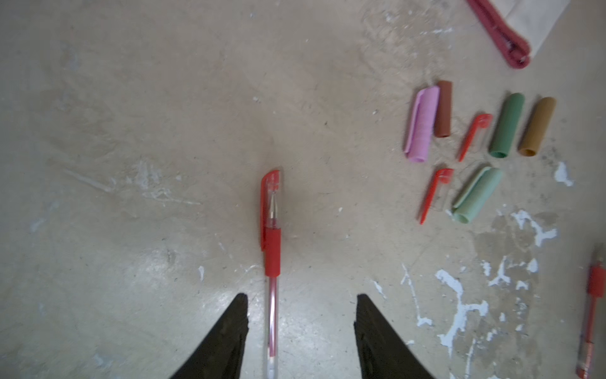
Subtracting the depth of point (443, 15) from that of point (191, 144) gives -0.050m.
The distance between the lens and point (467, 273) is 0.194m.
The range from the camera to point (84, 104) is 0.118m.
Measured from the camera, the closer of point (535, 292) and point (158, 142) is point (158, 142).
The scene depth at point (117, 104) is 0.122m.
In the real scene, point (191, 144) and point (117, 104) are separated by 0.044m, point to point.
